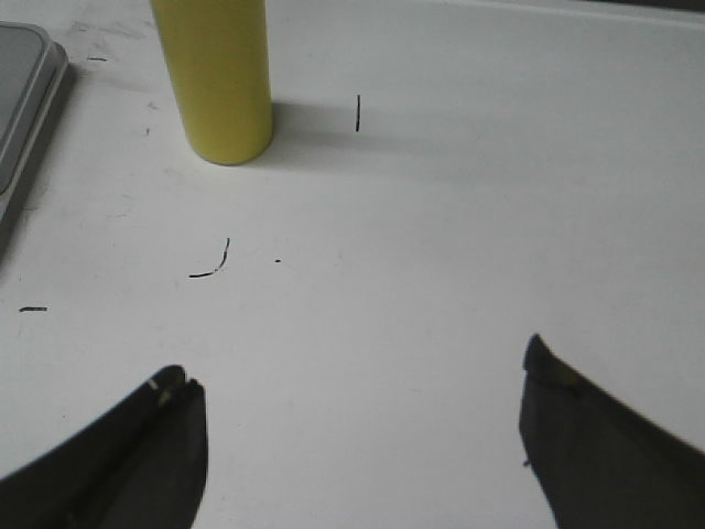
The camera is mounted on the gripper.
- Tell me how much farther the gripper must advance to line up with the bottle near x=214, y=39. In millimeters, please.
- 219 millimeters.
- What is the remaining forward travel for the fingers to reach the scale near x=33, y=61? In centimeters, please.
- 29.8 centimeters.
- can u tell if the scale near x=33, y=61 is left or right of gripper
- Left.
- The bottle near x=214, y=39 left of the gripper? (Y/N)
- Y.
